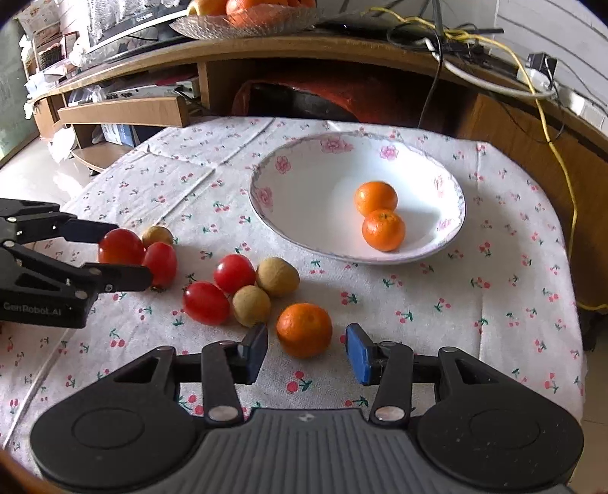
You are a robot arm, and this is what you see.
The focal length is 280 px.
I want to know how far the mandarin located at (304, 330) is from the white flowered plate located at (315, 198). 0.141 m
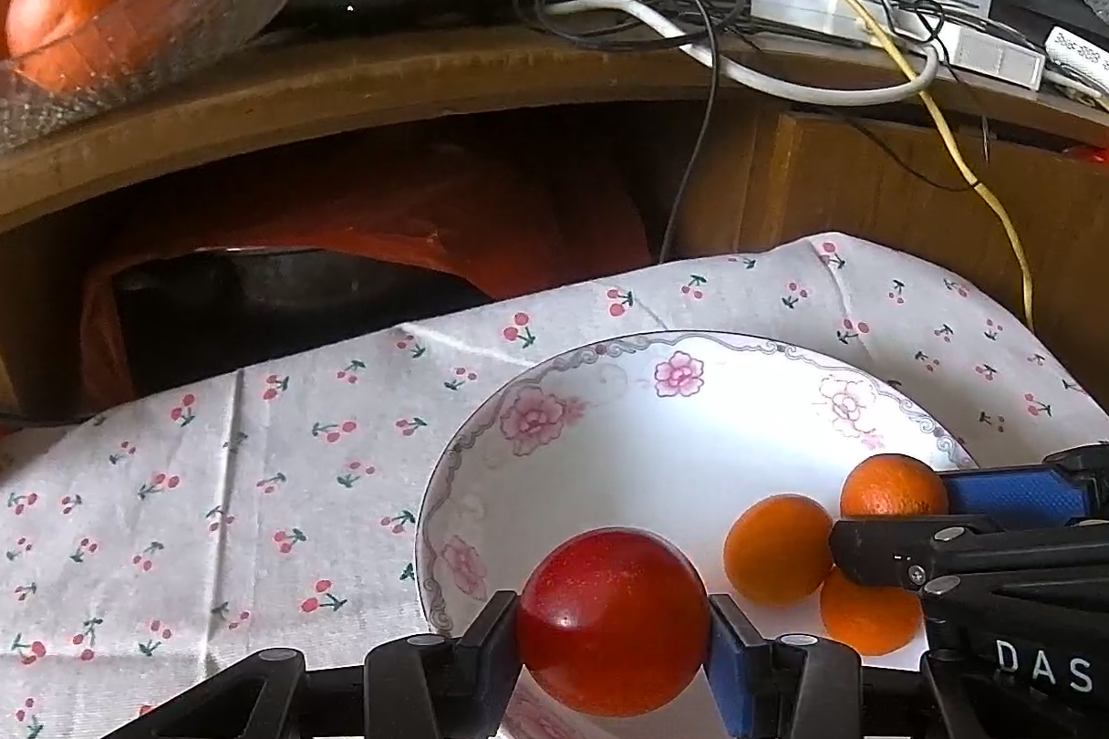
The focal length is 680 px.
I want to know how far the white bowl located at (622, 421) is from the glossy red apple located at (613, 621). 0.130 m
